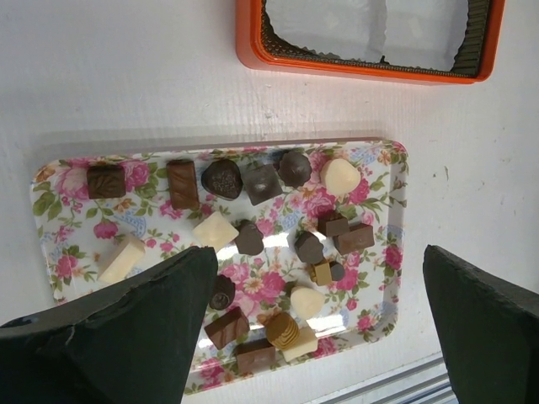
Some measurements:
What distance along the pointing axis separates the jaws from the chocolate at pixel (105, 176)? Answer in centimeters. 9.3 centimeters
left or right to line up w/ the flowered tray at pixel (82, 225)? left
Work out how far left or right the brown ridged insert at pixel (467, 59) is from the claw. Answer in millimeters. 129 millimeters right
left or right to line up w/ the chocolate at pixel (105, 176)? left
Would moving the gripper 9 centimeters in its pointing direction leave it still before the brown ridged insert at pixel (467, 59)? yes
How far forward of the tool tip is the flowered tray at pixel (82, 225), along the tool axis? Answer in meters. 0.076 meters
